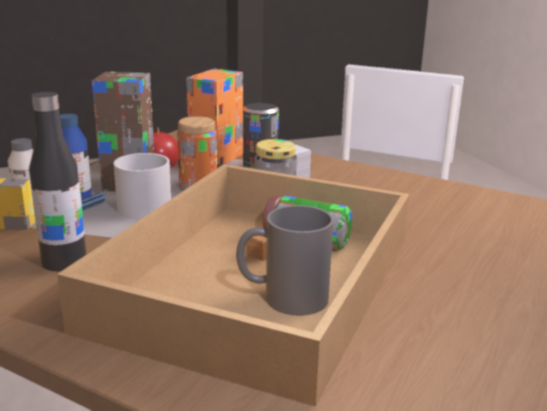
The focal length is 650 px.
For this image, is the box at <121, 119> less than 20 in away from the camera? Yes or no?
No.
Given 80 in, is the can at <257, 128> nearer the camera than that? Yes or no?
Yes.
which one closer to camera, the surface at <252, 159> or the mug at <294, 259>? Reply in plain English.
The mug at <294, 259> is nearer.
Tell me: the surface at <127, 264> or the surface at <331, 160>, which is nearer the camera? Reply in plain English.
Going with the surface at <127, 264>.
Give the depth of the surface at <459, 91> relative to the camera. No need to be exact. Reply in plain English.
The surface at <459, 91> sits about 88 in away.
